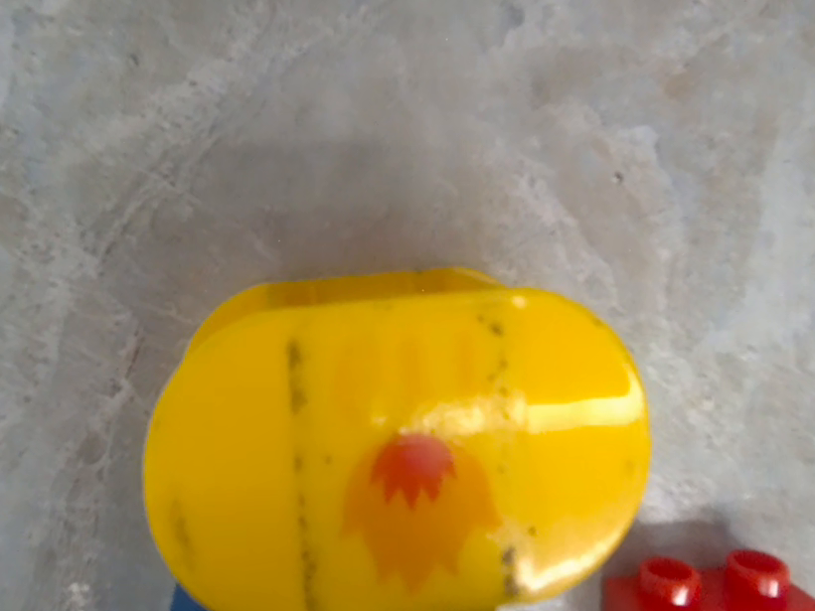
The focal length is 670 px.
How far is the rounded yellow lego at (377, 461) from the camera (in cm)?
8.3
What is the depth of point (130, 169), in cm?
10.6
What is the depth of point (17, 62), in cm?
10.3
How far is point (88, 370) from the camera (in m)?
0.11
